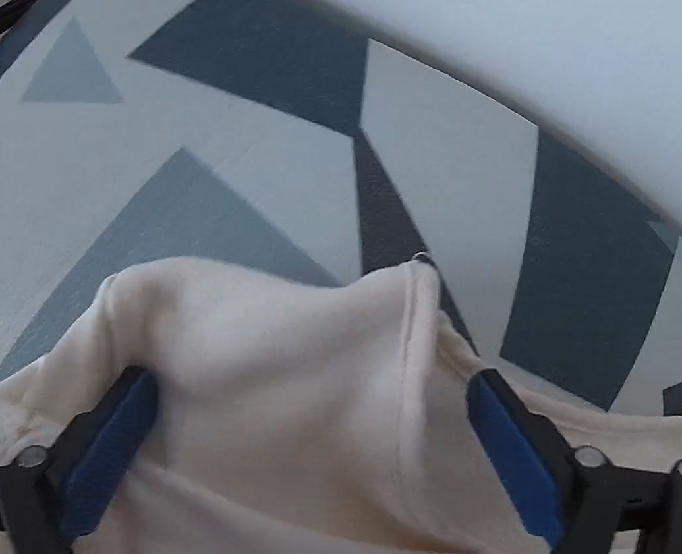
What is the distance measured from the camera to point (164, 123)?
138 mm

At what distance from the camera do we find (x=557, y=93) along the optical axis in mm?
179

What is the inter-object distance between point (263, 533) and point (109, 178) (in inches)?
5.05

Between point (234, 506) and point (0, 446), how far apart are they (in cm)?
7.1

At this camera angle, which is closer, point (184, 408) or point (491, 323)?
point (184, 408)

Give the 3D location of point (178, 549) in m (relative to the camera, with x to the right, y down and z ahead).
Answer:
(-0.043, 0.077, 0.088)

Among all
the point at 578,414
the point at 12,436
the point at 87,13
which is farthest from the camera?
the point at 87,13

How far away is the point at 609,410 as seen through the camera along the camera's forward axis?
0.435ft

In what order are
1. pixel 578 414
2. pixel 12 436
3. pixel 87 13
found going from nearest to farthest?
pixel 12 436 → pixel 578 414 → pixel 87 13

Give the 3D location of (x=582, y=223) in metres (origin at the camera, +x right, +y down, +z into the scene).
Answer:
(0.111, -0.023, 0.160)

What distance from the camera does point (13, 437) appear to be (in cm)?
8.1

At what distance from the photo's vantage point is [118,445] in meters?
0.08

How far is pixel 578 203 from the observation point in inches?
6.46

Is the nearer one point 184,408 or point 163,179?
point 184,408

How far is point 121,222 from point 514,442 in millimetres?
136

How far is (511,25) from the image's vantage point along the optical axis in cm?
16.1

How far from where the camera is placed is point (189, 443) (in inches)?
3.95

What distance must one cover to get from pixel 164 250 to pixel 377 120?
0.320 ft

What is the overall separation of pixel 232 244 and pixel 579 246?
0.469ft

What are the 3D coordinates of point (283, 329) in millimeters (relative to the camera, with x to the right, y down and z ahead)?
(-15, 14, 105)

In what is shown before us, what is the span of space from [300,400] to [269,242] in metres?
0.05

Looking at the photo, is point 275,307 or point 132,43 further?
point 132,43

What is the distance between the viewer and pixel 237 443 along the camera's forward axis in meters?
0.10
